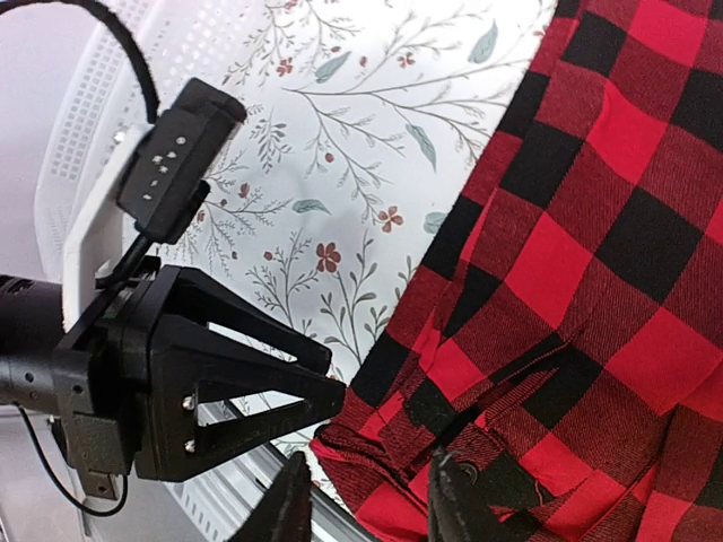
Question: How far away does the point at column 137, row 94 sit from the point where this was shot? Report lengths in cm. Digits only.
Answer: 40.1

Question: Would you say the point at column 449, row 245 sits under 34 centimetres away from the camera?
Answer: yes

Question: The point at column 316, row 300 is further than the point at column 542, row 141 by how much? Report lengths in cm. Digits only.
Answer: 7.1

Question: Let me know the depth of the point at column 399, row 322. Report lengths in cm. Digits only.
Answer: 19.6

